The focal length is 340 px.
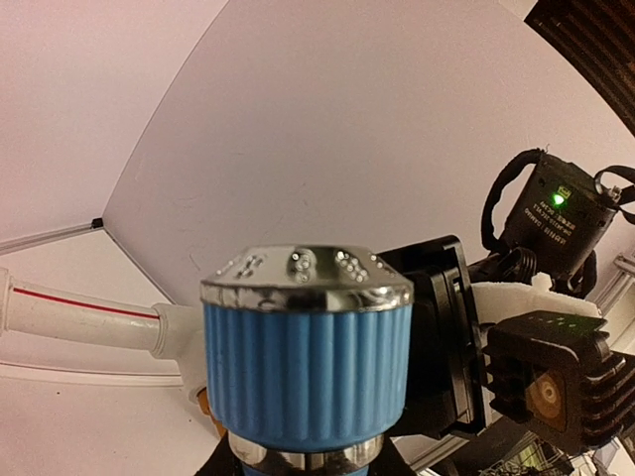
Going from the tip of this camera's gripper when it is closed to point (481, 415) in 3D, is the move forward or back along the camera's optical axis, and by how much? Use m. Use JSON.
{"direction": "forward", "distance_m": 0.041}

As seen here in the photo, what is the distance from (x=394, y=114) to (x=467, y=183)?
0.626 feet

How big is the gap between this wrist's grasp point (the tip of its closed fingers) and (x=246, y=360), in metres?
0.047

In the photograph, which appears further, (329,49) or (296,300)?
(329,49)

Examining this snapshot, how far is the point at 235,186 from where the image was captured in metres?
0.695

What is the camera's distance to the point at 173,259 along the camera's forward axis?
0.763 m

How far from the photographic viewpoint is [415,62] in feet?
1.865

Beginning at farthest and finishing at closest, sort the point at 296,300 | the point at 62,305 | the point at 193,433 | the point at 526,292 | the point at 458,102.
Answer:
the point at 458,102, the point at 193,433, the point at 62,305, the point at 526,292, the point at 296,300

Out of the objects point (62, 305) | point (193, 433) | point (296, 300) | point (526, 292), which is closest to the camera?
point (296, 300)

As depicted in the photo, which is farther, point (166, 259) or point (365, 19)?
point (166, 259)

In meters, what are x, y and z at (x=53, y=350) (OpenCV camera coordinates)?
(-0.438, 0.202, 0.437)

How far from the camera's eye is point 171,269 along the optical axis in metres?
0.770

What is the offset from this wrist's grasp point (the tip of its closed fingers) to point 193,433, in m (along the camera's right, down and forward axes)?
(-0.208, 0.310, 0.415)

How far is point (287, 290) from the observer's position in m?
0.056

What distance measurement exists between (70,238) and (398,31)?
2.785 feet

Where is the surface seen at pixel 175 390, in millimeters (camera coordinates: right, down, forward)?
(-256, 301, 560)

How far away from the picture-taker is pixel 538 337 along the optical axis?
0.080 m

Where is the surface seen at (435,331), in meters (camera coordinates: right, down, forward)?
(0.052, 0.041, 0.128)

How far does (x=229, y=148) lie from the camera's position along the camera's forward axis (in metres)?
0.684

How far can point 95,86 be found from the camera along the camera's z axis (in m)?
0.516

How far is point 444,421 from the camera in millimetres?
123

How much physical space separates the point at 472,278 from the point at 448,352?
5.8cm

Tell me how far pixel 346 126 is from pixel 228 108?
0.254 m

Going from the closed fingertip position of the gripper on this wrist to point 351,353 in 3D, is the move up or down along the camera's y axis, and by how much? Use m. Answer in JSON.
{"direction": "up", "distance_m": 0.030}

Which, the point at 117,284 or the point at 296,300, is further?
the point at 117,284

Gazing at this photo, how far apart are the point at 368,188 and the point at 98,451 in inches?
25.64

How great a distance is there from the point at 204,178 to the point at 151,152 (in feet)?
0.550
